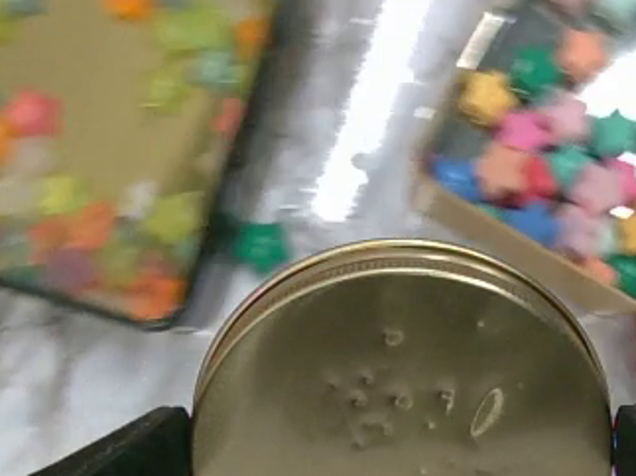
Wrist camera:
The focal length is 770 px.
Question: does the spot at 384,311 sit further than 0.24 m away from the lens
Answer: no

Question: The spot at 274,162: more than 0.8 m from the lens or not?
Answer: no

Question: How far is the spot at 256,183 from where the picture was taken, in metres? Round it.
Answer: 0.34 m

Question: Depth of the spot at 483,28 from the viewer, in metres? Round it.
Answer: 0.35 m

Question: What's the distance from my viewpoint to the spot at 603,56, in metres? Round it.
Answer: 0.32 m

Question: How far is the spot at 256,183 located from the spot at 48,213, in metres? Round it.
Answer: 0.08 m

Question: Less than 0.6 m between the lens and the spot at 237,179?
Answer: yes

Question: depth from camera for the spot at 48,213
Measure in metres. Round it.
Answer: 0.34 m

